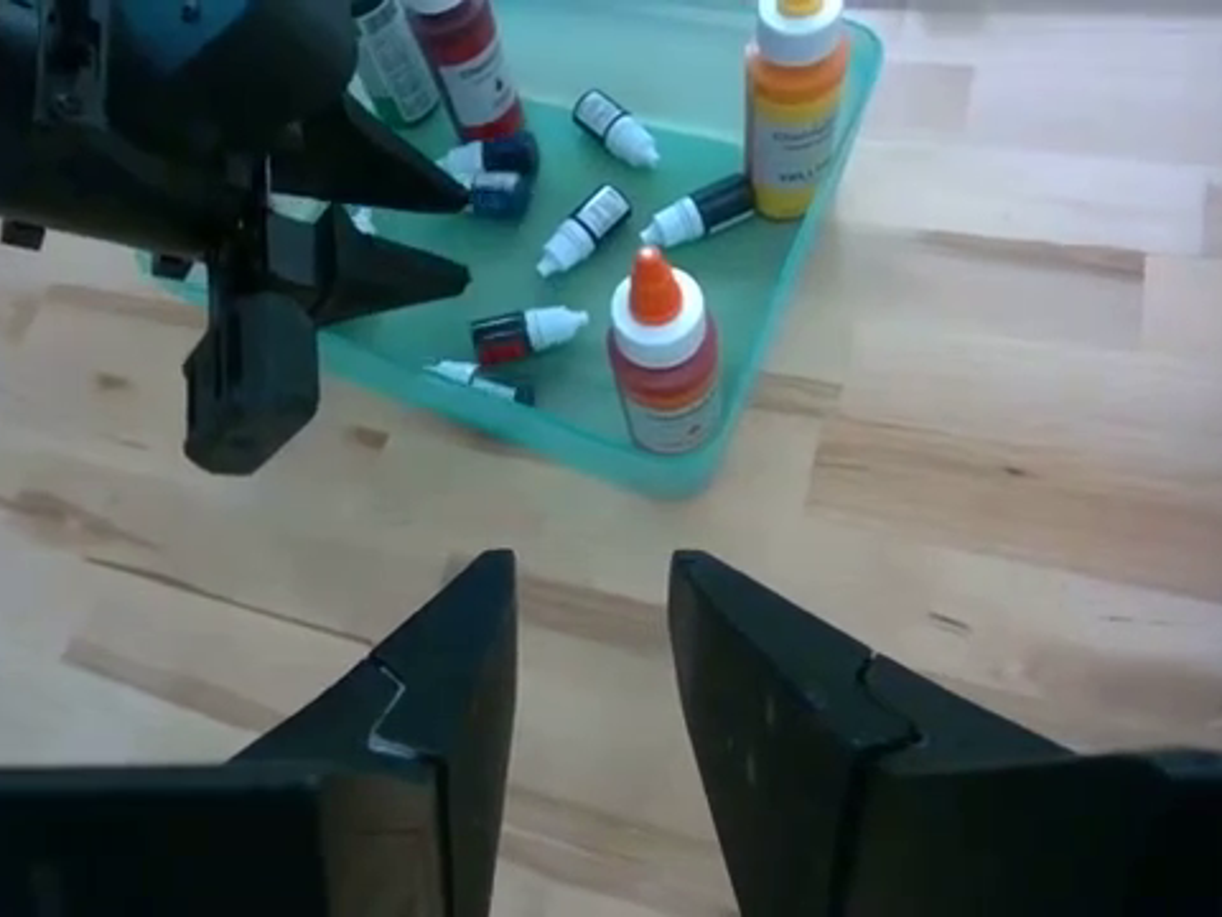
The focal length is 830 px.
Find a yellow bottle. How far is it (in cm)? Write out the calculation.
Pixel: (798, 54)
Edge pixels: (747, 109), (838, 109)
Size in the image = 838 - 747 = 91 px
True size: about 3.2 cm
Depth = focal length * true size / size in the image = 830 * 3.2 / 91 = 29.2 cm
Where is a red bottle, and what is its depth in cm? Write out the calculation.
Pixel: (474, 90)
Edge pixels: (437, 74), (503, 54)
Size in the image = sqrt((503 - 437)^2 + (74 - 54)^2) = 69 px
True size: about 3.0 cm
Depth = focal length * true size / size in the image = 830 * 3.0 / 69 = 36.1 cm
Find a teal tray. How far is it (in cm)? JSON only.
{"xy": [566, 39], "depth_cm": 41.8}
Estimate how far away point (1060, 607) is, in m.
0.273
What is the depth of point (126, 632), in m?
0.350
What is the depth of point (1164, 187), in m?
0.319
